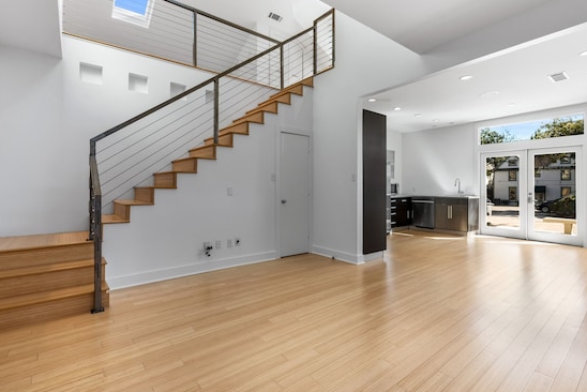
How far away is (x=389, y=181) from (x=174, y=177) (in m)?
5.37

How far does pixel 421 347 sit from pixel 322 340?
699 millimetres

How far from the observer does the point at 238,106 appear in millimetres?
5189

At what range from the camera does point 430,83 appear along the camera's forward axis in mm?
4187

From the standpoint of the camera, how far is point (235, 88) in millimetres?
5123

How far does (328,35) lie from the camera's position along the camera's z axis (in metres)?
5.68

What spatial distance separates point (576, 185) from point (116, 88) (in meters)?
7.97

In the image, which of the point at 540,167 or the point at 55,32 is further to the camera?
the point at 540,167

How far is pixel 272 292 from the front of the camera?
3.28 metres

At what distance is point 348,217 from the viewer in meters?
4.61

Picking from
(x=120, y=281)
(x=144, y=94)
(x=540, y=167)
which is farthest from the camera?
(x=540, y=167)

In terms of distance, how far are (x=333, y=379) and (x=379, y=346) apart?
20.6 inches

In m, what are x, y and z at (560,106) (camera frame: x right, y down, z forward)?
(5.12, -1.71, 5.62)

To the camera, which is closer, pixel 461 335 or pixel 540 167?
pixel 461 335

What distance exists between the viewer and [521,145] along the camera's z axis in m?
6.33

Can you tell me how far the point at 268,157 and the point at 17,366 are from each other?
3.45 meters

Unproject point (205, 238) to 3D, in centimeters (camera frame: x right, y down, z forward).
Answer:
(-117, 56, 408)

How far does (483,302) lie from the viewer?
9.60 ft

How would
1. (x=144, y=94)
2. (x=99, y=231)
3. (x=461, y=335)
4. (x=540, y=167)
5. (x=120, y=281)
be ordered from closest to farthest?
(x=461, y=335), (x=99, y=231), (x=120, y=281), (x=144, y=94), (x=540, y=167)

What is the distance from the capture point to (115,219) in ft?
12.0

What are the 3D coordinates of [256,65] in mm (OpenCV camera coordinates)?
(-737, -2627, 6126)

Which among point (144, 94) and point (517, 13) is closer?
point (517, 13)

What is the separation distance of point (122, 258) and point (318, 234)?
9.42 feet
